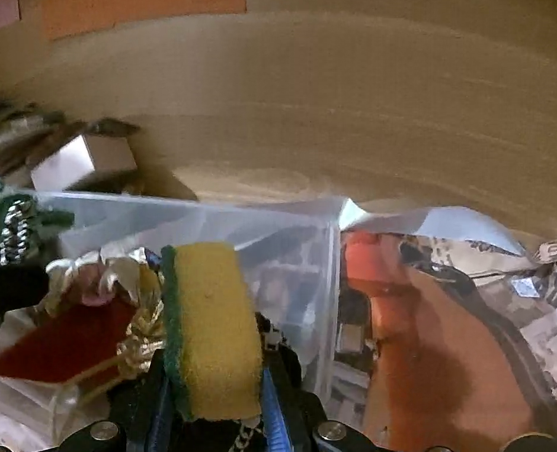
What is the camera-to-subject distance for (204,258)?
0.454ft

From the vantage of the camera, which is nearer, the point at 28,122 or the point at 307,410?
the point at 307,410

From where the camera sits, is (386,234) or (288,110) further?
(386,234)

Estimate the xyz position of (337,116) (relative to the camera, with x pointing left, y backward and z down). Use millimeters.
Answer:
(-50, -290, -90)

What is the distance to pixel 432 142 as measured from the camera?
0.283 meters

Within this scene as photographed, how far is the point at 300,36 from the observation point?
0.262 metres

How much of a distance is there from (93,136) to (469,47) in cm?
31.7

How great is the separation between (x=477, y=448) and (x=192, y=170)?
0.319 m

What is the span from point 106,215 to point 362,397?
0.708 ft

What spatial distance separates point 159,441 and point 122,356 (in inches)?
2.58

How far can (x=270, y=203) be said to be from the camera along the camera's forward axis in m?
0.341

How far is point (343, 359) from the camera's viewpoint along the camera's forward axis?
216 millimetres

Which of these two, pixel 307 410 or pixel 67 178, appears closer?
pixel 307 410

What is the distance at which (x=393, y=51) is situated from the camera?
254mm

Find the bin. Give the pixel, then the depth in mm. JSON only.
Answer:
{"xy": [165, 213], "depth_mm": 238}

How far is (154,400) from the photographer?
0.274ft

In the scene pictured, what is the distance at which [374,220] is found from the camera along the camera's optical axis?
32.3 centimetres

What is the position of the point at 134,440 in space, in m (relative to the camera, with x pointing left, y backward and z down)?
(0.031, -0.066, 0.047)
